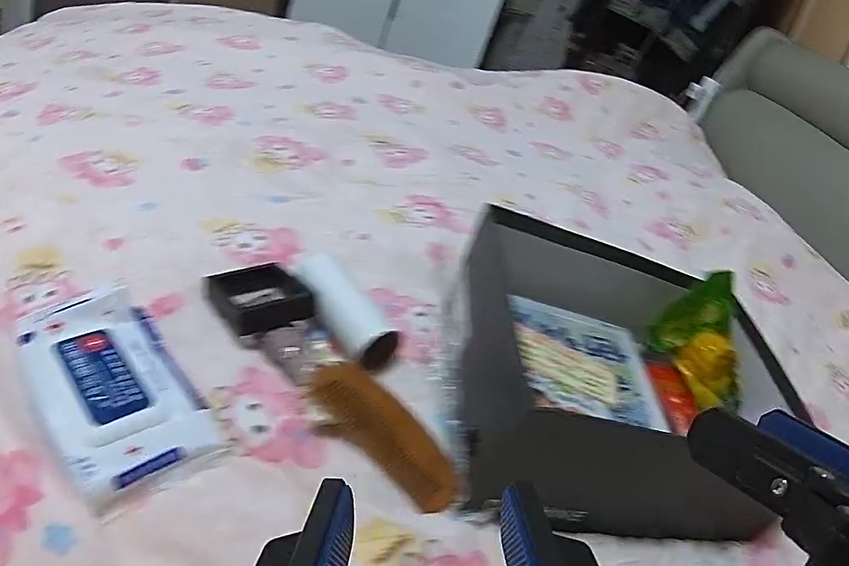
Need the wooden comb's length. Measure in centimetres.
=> roughly 12.3 centimeters
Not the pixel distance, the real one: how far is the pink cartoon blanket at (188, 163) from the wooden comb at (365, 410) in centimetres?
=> roughly 38.7 centimeters
